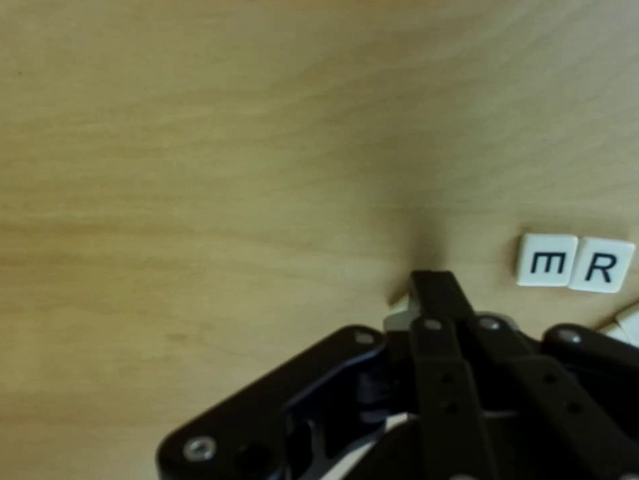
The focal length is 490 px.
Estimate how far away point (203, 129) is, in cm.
15.1
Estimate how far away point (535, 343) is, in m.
0.128
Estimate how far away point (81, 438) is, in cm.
19.9
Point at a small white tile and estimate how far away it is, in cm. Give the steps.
Location: (547, 249)
Endpoints: (518, 259), (573, 261)
Size in the image = sqrt((573 - 518)^2 + (261 - 259)^2) = 55 px
Real size: about 1.9 cm
Depth = focal length * real size / size in the image = 490 * 1.9 / 55 = 16.9 cm
